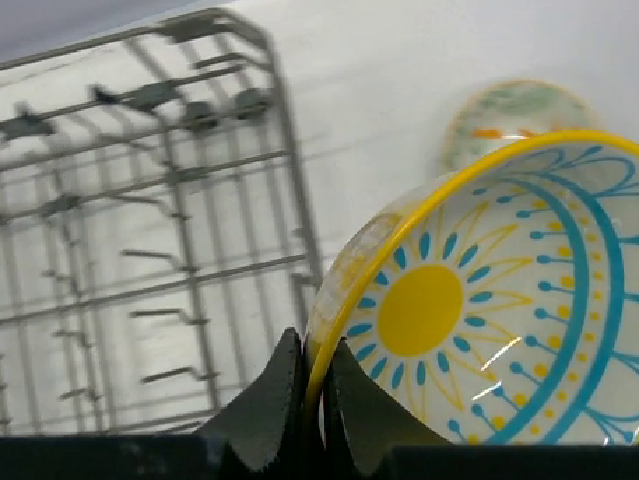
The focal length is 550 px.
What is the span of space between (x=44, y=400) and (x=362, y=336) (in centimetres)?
43.5

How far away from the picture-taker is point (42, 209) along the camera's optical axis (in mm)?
509

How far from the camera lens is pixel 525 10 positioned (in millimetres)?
485

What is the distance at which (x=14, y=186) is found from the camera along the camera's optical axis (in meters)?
0.516

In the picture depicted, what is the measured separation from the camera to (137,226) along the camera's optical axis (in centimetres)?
49.9

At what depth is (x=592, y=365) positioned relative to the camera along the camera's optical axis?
0.174 m

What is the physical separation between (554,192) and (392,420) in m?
0.101

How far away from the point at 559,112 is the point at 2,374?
0.547 meters

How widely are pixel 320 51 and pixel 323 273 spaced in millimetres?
201

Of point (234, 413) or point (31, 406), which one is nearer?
point (234, 413)

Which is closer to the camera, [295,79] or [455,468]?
[455,468]

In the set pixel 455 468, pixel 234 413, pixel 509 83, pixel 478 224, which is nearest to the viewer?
pixel 455 468

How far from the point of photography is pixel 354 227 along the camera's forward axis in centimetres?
47.9

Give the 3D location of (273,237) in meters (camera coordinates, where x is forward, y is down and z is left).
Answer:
(0.486, -0.002, 0.041)

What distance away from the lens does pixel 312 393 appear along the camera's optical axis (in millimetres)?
110

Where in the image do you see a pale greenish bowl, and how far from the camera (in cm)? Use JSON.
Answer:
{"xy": [520, 116], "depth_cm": 45.9}

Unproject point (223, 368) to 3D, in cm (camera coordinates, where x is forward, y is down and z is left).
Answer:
(47.7, 11.3, 8.4)

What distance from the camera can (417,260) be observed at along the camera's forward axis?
16.7 centimetres
